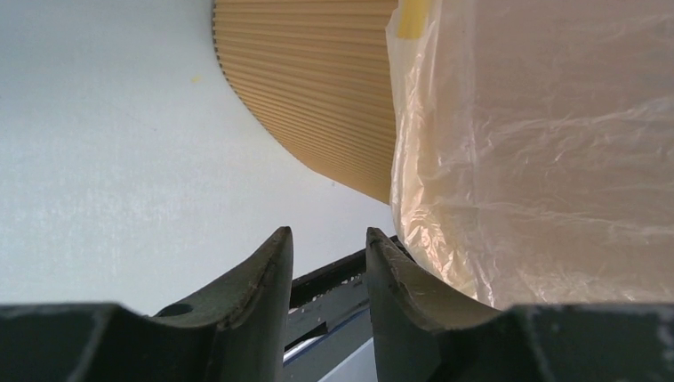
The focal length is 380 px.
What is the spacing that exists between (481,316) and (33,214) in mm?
193

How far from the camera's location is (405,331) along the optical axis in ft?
0.221

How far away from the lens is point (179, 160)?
0.222 metres

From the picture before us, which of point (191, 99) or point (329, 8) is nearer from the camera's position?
point (329, 8)

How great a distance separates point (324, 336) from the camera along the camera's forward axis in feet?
1.379

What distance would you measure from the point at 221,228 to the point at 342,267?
0.615ft

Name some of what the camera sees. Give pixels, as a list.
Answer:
- bag [566,142]

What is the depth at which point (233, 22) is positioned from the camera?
19.3 cm

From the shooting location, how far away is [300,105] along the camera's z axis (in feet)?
0.616

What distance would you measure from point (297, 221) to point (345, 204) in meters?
0.070

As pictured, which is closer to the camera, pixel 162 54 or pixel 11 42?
pixel 11 42

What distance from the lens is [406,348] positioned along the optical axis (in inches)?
2.62

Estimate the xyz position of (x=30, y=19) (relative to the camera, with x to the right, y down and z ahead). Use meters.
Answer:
(-0.123, -0.069, 0.150)

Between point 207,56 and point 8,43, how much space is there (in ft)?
0.296

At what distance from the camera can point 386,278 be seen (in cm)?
9.4

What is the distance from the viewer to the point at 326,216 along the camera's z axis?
362 mm

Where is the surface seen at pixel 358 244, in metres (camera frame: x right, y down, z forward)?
(0.024, 0.060, 0.433)

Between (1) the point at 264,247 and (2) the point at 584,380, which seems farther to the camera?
(1) the point at 264,247
